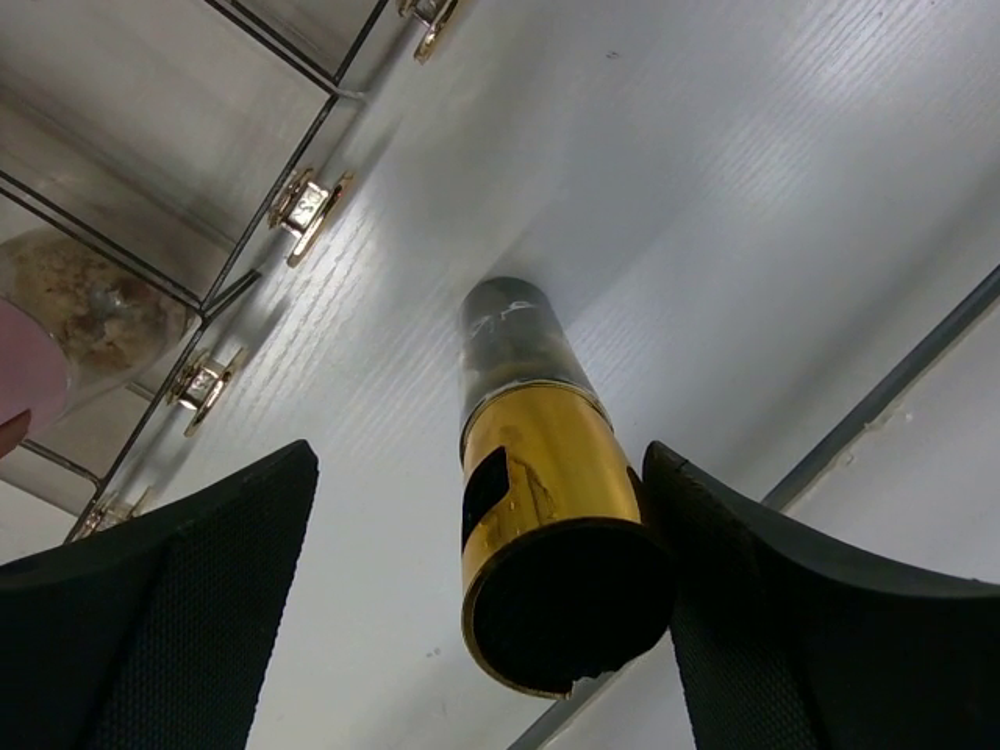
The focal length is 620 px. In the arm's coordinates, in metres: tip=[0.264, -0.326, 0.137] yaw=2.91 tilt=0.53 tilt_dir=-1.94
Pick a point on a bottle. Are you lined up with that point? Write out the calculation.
Bottle: pixel (539, 516)
Where the gripper would land: (475, 449)
Error right in the image ≈ 0.010 m
Error up in the image ≈ 0.009 m (measured in the arm's xy plane; from this camera angle, the point appears below the landing spot)
Image right, in the arm's axes = (cos(yaw), sin(yaw)) = (cos(2.91), sin(2.91)) = (-0.973, 0.230)
Image up, in the arm's axes = (-sin(yaw), cos(yaw)) = (-0.230, -0.973)
Move = error right × image right + error up × image up = 0.010 × (-0.973, 0.230) + 0.009 × (-0.230, -0.973) = (-0.012, -0.006) m
Goal = tip + move = (0.264, -0.326) + (-0.012, -0.006) = (0.252, -0.332) m
Length of the move = √((-0.012)² + (-0.006)²) = 0.013 m
Lined up (within 0.02 m)? 0.013 < 0.02, so yes
